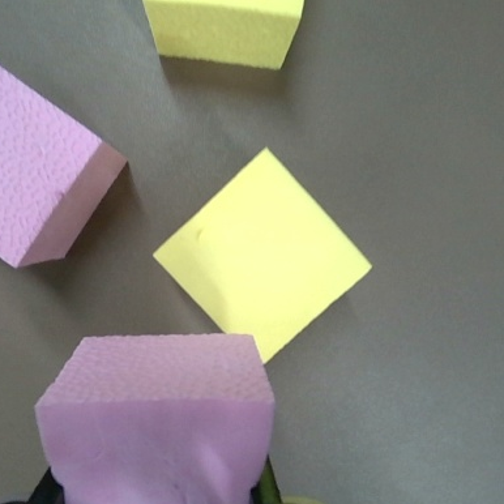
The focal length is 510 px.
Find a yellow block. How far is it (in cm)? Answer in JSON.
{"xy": [261, 256], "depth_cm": 19.6}
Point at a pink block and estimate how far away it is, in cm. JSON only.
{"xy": [0, 161], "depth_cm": 19.3}
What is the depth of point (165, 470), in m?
0.124
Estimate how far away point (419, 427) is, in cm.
26.5
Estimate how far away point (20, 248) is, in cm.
19.7
